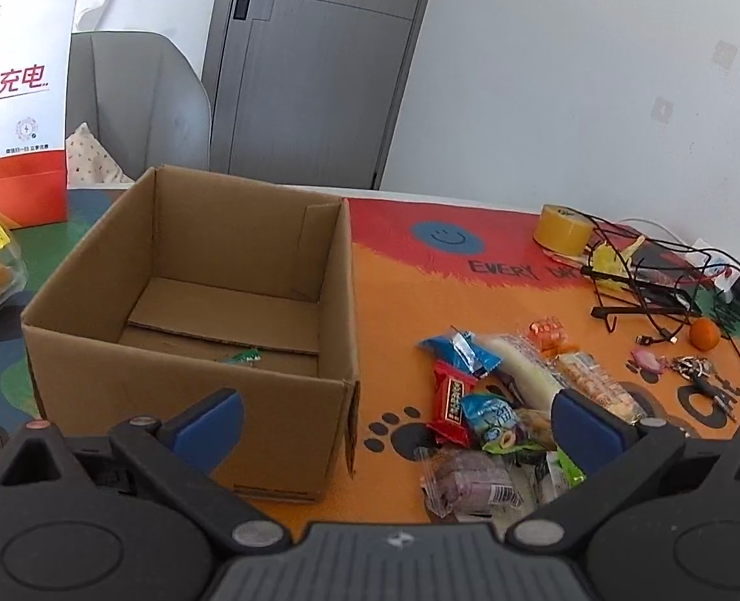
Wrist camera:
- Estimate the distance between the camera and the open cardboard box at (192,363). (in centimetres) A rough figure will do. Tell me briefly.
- Roughly 18 centimeters from the viewpoint.
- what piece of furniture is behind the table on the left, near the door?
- a chair
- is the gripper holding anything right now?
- no, its jaws are open and there's nothing held between them.
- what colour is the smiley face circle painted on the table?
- blue
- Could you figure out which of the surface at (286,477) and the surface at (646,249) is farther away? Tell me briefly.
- Probably the surface at (646,249).
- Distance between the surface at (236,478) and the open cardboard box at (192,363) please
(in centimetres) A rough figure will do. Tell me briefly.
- Around 8 centimeters, point to point.
